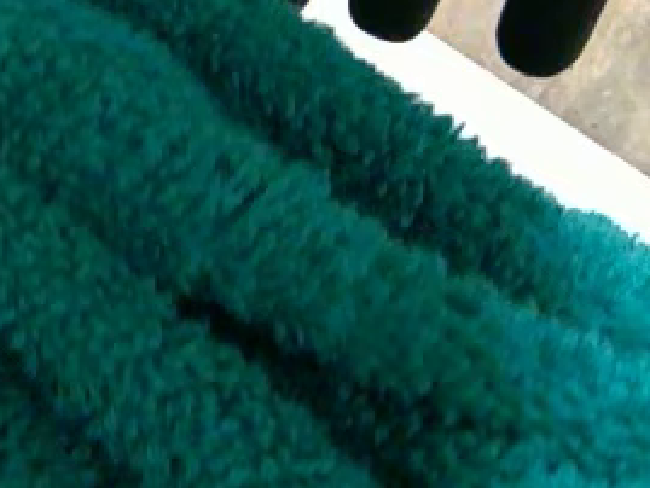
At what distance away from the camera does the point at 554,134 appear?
49.7cm

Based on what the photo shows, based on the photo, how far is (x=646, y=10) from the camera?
1.644ft

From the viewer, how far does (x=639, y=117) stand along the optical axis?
50.9cm

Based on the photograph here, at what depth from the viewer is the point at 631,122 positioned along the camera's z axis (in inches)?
20.08
